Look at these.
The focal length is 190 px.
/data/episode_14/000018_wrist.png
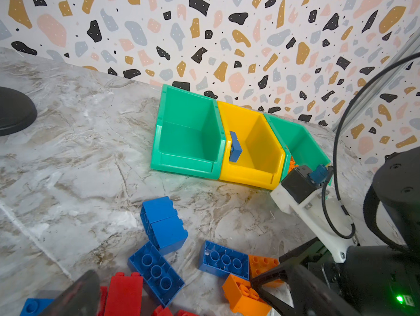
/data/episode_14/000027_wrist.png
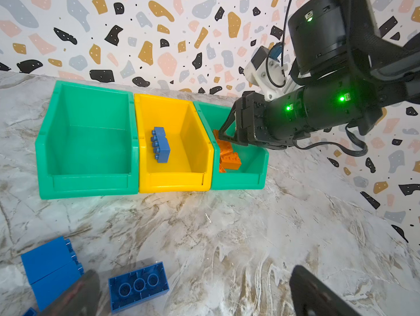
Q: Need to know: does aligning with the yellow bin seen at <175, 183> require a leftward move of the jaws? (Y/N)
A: Y.
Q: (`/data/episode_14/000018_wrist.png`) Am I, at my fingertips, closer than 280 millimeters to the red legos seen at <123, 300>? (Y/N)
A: Y.
